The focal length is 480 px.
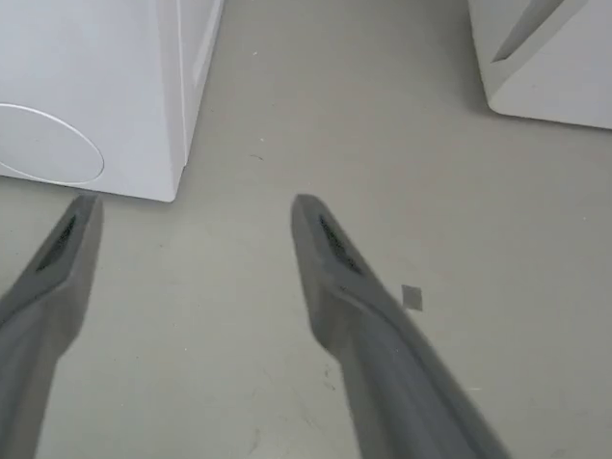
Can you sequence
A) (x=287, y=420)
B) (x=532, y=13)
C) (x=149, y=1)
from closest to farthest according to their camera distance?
1. (x=149, y=1)
2. (x=287, y=420)
3. (x=532, y=13)

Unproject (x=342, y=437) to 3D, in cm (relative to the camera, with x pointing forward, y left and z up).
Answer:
(38.5, -2.5, -15.4)

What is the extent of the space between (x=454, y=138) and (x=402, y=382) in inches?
19.69

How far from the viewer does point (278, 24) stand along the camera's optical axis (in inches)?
23.17

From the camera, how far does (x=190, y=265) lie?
0.420m

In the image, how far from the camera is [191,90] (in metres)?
0.403

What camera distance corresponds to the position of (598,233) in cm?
51.3

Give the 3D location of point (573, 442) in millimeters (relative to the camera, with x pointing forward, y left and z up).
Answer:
(418, -195, -157)

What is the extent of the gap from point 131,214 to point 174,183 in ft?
0.226

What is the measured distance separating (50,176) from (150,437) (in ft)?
0.759

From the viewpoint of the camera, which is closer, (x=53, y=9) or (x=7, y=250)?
(x=53, y=9)

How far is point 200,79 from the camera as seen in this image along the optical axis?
449mm

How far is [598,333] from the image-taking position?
465 mm

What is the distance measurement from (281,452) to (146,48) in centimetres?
30.0

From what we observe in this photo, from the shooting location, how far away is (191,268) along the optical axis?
0.419 metres

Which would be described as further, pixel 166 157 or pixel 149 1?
pixel 166 157

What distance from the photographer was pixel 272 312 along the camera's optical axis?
0.418 m

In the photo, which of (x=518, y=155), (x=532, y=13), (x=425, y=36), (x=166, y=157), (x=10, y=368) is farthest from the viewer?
(x=425, y=36)

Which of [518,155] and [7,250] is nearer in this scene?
[7,250]

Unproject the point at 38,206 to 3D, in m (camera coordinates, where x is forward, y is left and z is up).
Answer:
(0.412, 0.253, 0.020)

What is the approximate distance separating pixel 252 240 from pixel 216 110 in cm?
16.0

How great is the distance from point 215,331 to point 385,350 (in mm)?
338

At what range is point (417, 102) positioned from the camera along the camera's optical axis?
0.559m
